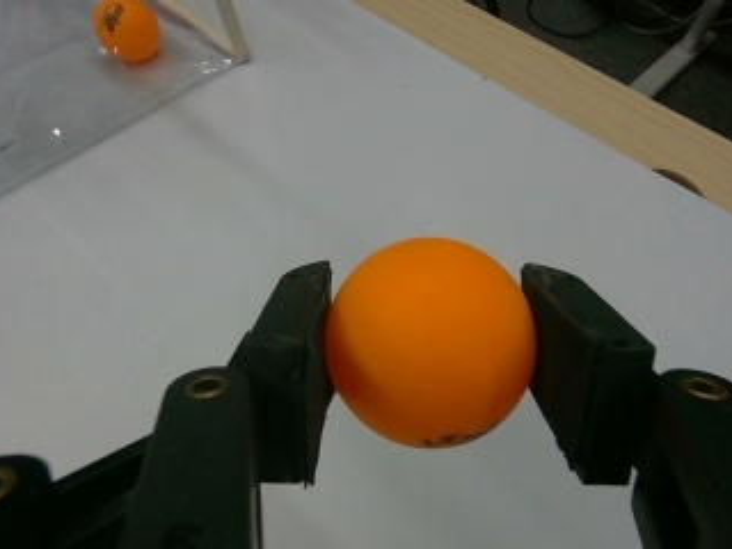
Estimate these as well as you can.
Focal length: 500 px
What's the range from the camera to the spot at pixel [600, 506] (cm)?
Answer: 20.5 cm
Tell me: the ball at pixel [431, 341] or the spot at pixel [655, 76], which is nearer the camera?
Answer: The ball at pixel [431, 341]
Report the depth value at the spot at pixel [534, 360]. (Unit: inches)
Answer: 3.4 in
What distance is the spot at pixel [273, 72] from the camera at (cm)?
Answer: 34.9 cm
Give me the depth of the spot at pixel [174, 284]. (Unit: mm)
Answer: 260 mm
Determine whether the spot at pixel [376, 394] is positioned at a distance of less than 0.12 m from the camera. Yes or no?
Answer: Yes
